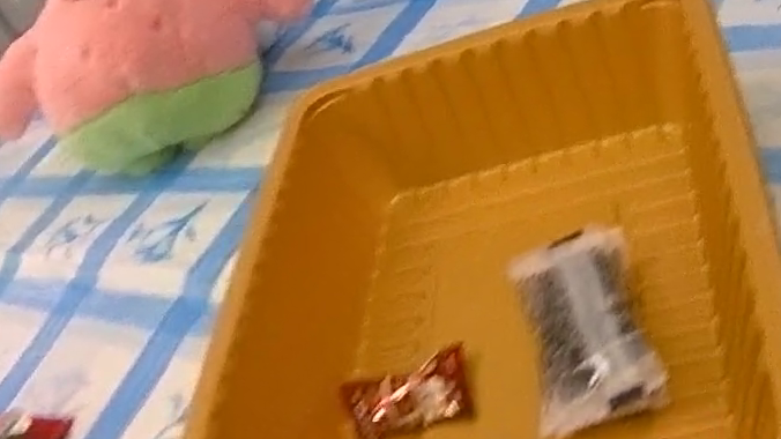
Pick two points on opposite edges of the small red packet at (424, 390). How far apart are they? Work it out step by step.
Real size ≈ 5.0 cm
Endpoints: (349, 411), (466, 379)
Apparent size = sqrt((466 - 349)^2 + (411 - 379)^2) = 121 px
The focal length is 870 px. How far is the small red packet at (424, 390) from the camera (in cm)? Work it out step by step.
Distance = focal length * real size / apparent size = 870 * 5.0 / 121 = 36.0 cm
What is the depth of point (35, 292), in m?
0.556
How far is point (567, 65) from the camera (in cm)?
41.1
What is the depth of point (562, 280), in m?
0.341
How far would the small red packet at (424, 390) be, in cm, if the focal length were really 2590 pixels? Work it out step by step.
Distance = focal length * real size / apparent size = 2590 * 5.0 / 121 = 107.0 cm
